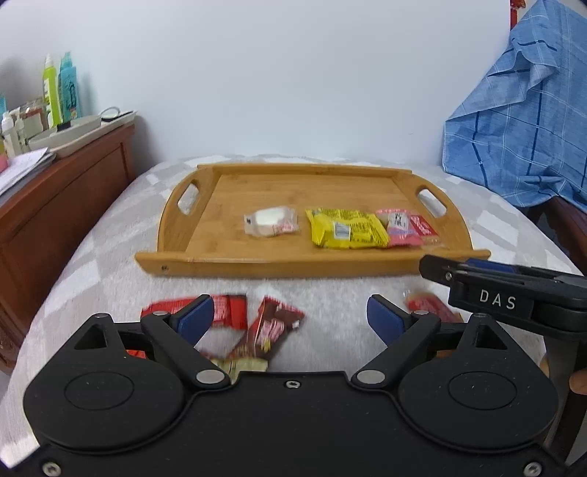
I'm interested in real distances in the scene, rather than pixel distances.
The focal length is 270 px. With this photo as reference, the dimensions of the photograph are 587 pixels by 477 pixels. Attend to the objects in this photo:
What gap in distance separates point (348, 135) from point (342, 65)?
181 mm

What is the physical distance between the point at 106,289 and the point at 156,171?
0.372 metres

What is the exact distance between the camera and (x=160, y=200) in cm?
41.0

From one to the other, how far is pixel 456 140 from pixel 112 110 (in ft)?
3.030

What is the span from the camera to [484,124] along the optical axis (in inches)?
23.89

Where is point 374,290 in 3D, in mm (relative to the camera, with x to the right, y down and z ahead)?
(79, 57, 253)

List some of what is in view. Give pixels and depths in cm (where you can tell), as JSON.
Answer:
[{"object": "blue checked cloth", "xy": [521, 122]}, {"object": "red packet", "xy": [426, 305]}, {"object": "red Biscoff", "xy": [423, 226]}, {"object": "wooden tray", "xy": [234, 262], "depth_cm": 24.3}, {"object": "wooden cabinet", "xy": [55, 206]}, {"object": "yellow packet", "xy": [347, 228], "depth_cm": 28.6}]

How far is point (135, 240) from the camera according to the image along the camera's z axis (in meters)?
0.318

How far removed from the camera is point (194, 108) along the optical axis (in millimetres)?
589

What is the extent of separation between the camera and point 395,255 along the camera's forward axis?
0.254 metres

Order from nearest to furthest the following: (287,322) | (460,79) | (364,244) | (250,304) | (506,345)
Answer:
1. (506,345)
2. (287,322)
3. (250,304)
4. (364,244)
5. (460,79)

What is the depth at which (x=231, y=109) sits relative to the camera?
0.601 m

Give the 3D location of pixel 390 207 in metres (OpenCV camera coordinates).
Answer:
(0.141, -0.035, 0.376)

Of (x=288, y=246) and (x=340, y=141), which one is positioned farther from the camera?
(x=340, y=141)

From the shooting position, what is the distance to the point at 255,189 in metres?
0.406

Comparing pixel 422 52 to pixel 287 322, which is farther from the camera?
pixel 422 52

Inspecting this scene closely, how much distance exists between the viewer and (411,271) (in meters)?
0.263

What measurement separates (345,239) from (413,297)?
9.3cm
